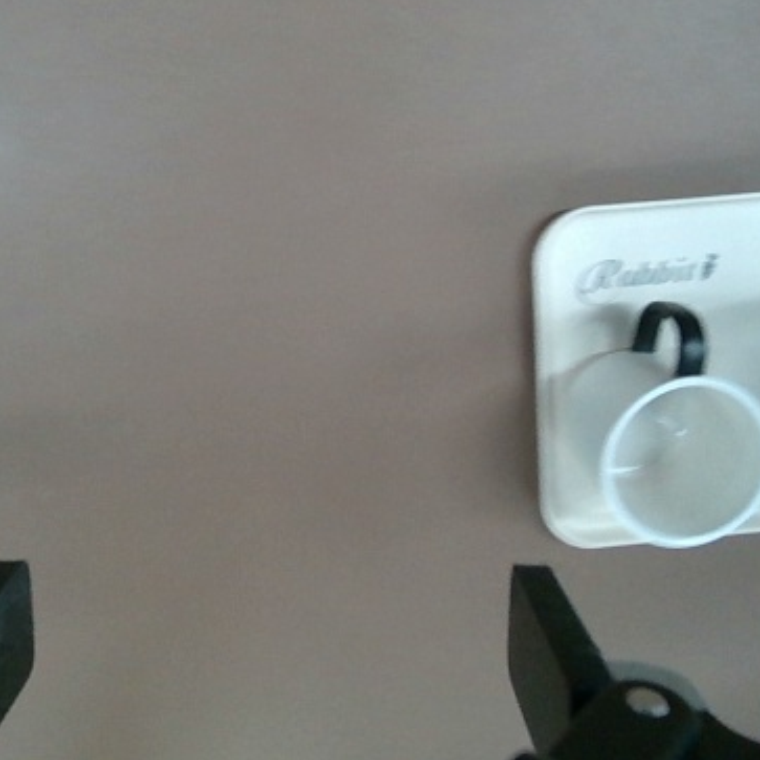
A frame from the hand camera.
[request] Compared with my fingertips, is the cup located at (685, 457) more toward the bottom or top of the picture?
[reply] top
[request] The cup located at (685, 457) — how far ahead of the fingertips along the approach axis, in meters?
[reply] 0.342 m
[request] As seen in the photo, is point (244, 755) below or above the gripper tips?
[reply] below
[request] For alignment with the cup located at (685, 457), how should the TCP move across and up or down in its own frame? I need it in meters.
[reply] 0.240 m right, 0.066 m down
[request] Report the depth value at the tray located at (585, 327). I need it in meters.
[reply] 0.503 m
